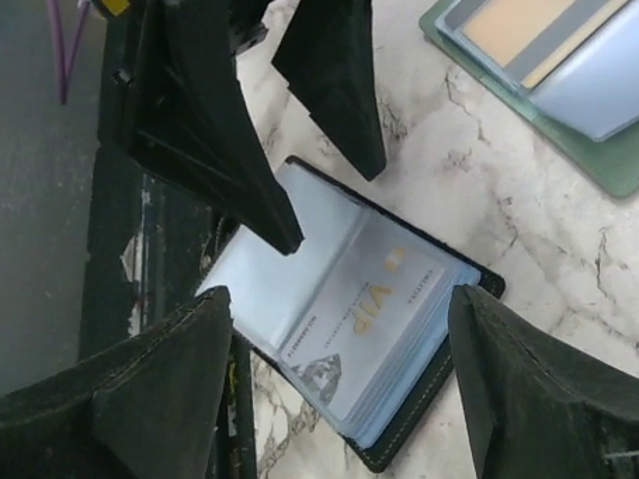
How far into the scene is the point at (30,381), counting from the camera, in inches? 16.6 inches.
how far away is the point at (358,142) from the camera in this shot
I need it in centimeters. 26.3 centimeters.
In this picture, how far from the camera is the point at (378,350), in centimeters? 25.4 centimeters.
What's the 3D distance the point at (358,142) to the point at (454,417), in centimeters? 13.4 centimeters.
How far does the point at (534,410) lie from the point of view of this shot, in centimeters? 7.7 centimeters.
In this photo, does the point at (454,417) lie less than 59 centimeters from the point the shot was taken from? Yes.
